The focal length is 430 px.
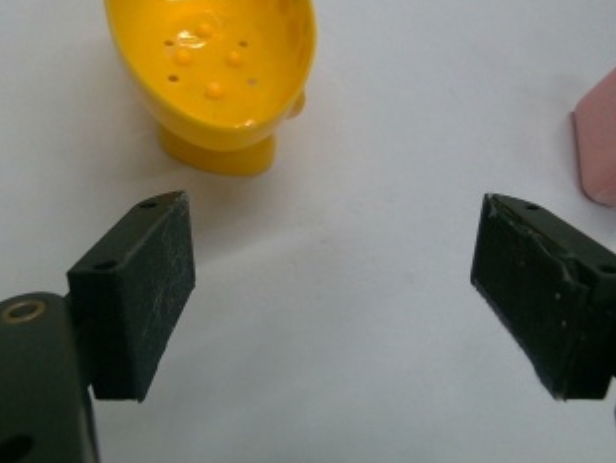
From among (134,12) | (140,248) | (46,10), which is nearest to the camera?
(140,248)

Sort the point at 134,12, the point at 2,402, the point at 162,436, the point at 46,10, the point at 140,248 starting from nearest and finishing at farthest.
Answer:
the point at 2,402, the point at 140,248, the point at 162,436, the point at 134,12, the point at 46,10

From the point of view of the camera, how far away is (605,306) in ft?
0.237

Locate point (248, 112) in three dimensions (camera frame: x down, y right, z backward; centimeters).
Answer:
(-4.6, -2.3, -16.8)

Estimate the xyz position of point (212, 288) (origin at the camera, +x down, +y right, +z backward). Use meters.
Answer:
(0.021, -0.035, -0.158)

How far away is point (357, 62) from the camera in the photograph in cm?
24.1

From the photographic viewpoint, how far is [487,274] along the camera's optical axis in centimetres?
10.2

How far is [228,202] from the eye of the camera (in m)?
0.177

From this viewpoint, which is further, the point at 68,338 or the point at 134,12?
the point at 134,12

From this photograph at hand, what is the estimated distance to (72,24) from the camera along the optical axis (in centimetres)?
20.2

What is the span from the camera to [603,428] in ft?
0.559

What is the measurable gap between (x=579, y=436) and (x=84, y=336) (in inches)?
7.11

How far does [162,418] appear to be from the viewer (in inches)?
5.25

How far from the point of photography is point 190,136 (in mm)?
144

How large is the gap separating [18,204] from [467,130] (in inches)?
8.40

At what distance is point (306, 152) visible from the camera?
0.657 feet

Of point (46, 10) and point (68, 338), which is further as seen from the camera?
point (46, 10)

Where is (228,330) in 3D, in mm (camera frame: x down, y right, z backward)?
(35, -28, -152)

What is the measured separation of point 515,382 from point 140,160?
0.175 m

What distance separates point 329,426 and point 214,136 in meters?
0.103

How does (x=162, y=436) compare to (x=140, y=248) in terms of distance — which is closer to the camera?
(x=140, y=248)

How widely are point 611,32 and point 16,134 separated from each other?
0.406 m

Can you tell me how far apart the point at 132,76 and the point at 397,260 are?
0.398 ft
